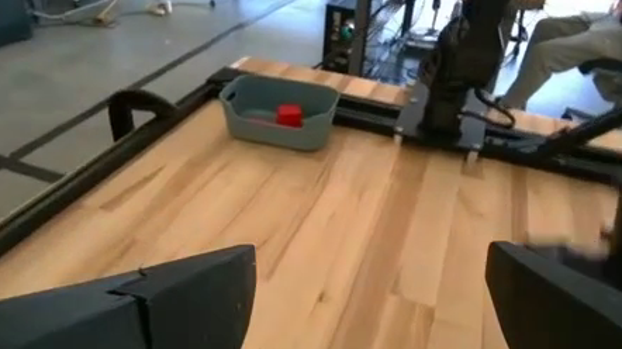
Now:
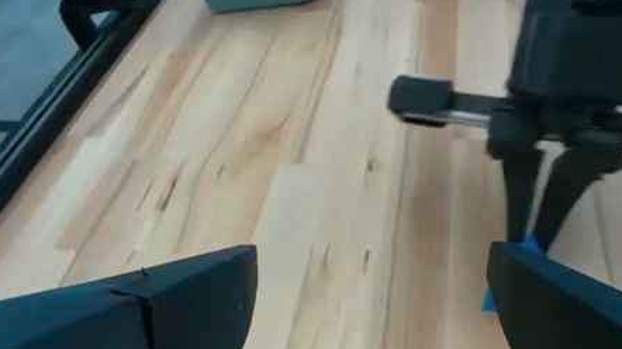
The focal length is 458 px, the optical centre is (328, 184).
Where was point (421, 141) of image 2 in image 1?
[364, 288]
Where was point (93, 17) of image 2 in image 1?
[133, 112]
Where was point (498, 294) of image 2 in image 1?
on the gripper
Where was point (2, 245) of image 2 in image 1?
[0, 281]
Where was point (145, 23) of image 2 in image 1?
[173, 128]
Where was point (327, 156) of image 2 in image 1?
[289, 281]
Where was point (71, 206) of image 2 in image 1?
[69, 264]
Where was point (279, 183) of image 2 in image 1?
hidden
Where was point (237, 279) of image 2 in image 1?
on the gripper
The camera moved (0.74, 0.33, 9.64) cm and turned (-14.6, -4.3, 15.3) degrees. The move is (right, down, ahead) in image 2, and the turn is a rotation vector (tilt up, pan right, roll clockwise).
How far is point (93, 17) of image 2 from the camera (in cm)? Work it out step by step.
In image 1: (133, 112)
Lens distortion: small
Corrected for the turn = (133, 112) rotated by (14.6, 4.3, -15.3) degrees = (134, 44)
Disparity in x = 134 − 93 = 41 px
Pixels from centre = 134 − 328 = -194 px
Depth = (focal length × move right − pixels from centre × move ahead) / disparity = (458 × 0.74 − (-194) × 9.64) / 41 = (338.92 − (-1870.16)) / 41 = 2209.08 / 41 = 53.9 cm
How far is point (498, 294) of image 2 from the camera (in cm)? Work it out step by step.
In image 1: it moves with the camera, so can't triangulate
Depth ≈ 10.0 cm
